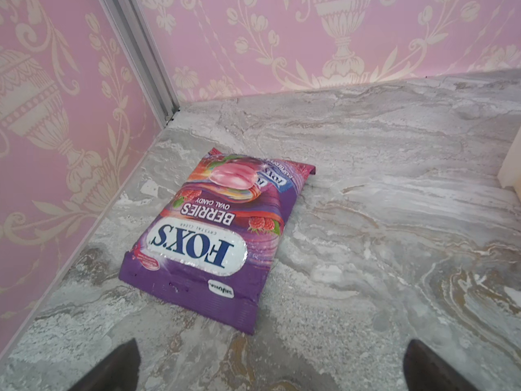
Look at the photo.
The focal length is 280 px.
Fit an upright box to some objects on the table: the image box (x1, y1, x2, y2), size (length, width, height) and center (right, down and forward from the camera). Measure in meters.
- purple candy bag: [119, 149, 315, 334], [0.151, 0.130, 0.034], [-0.039, 0.020, 0.258] m

